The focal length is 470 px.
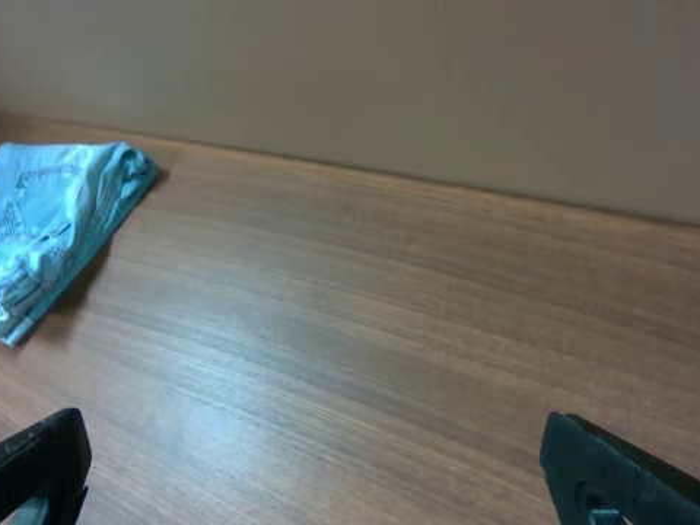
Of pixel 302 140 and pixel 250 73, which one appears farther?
pixel 302 140

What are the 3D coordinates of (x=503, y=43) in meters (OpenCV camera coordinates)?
(0.101, -0.145, 0.315)

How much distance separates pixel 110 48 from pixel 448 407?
48.9 centimetres

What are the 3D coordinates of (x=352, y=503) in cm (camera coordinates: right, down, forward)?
(0.1, 18.1, 35.4)

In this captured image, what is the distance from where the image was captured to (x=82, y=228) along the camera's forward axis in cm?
52.3

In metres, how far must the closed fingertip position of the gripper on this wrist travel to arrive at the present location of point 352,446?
0.301

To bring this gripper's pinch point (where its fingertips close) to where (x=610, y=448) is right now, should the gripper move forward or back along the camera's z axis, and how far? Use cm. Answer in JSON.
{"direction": "back", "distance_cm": 1.7}

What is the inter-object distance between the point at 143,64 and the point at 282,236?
0.237 meters

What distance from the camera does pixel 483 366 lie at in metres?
0.384

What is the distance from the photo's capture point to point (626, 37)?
28.3 cm

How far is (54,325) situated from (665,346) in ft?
1.901

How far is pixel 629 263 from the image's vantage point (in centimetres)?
39.9

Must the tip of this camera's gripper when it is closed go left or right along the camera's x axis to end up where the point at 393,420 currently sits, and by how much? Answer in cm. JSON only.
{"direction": "right", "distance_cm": 3.9}

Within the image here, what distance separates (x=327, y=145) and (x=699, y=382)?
0.374m

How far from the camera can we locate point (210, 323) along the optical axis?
461 millimetres

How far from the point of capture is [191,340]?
1.494ft

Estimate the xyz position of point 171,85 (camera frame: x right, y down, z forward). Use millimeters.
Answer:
(-196, -194, 505)

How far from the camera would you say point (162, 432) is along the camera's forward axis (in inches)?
16.35

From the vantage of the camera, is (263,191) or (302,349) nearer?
(302,349)

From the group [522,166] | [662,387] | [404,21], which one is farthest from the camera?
[522,166]

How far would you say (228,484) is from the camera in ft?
1.248

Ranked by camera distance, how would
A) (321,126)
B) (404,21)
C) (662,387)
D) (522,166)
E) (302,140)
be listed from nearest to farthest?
(404,21) < (662,387) < (522,166) < (321,126) < (302,140)

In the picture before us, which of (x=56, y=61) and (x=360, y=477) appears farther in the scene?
(x=56, y=61)

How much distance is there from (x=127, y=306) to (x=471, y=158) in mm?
381

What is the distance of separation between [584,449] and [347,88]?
375 millimetres

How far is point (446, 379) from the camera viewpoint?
38.5 cm

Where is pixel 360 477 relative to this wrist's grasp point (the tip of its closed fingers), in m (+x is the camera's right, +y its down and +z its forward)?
(0.013, 0.130, 0.267)
